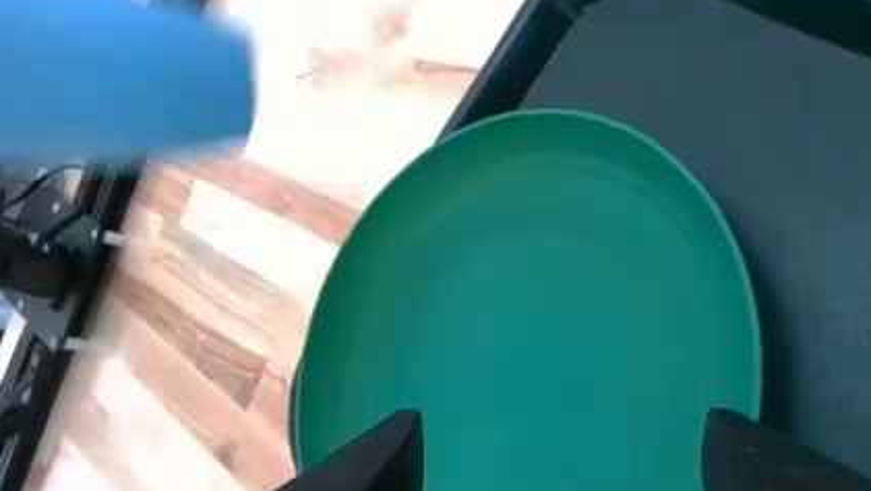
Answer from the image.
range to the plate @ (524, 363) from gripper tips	214 mm
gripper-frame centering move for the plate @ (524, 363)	right: 1 mm; down: 76 mm
